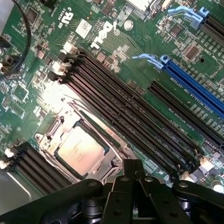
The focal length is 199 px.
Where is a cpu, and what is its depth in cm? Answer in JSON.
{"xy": [80, 150], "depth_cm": 19.9}
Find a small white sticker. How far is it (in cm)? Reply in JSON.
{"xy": [83, 28], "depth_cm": 17.9}
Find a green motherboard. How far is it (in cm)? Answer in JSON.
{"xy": [106, 47], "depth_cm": 17.7}
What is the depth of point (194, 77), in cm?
16.1
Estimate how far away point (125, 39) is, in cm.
17.0
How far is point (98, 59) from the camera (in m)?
0.179
